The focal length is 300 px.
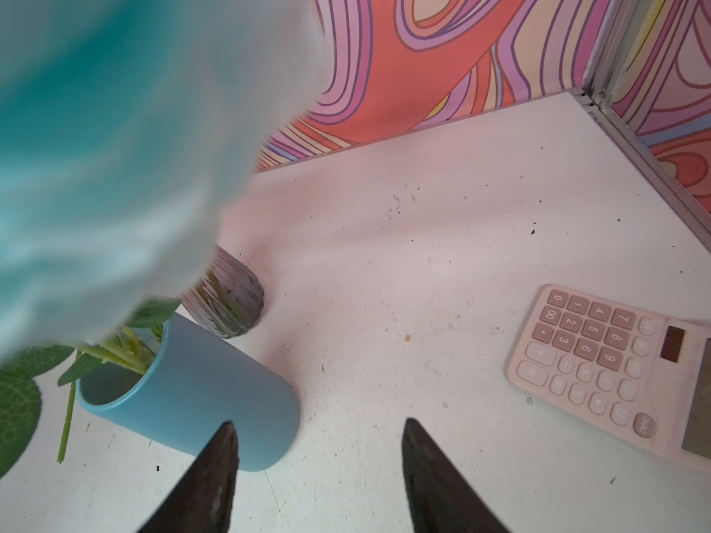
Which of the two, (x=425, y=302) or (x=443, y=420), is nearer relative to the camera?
(x=443, y=420)

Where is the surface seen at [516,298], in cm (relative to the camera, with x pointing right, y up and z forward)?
(18.4, -3.5, 37.9)

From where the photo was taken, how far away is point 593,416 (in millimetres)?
289

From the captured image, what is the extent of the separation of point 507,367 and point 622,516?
0.122 m

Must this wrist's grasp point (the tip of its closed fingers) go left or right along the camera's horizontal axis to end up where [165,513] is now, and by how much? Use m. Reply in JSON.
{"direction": "left", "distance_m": 0.026}

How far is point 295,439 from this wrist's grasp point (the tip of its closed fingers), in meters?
0.281

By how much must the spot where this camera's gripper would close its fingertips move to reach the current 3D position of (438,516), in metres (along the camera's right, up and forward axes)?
(0.032, -0.006, -0.019)

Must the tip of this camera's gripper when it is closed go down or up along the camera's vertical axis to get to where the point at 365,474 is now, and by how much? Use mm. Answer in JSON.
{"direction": "down", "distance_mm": 146}

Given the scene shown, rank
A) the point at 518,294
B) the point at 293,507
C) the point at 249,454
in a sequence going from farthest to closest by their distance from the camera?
the point at 518,294
the point at 293,507
the point at 249,454

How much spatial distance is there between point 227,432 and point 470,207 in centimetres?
45.3

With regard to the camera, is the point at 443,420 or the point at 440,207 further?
the point at 440,207

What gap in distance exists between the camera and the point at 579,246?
39.9cm

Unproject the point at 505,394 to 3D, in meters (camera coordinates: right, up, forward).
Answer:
(0.148, -0.121, 0.326)

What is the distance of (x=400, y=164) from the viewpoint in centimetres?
55.1

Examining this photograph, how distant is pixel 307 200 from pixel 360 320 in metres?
0.259

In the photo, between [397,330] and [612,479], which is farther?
[397,330]

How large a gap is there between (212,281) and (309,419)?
0.194 m

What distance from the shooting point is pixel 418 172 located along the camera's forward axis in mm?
529

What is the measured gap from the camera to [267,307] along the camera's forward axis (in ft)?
1.439

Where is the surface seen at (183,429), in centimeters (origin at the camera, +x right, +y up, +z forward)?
(-12.3, -10.9, 19.8)

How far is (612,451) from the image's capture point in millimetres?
290

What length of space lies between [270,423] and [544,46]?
67.4 cm

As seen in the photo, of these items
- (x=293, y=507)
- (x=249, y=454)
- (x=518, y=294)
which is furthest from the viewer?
(x=518, y=294)

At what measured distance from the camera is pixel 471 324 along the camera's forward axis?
1.214 ft

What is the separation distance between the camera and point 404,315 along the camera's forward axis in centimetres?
39.2

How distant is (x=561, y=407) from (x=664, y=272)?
0.190 m

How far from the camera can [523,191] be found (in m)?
0.462
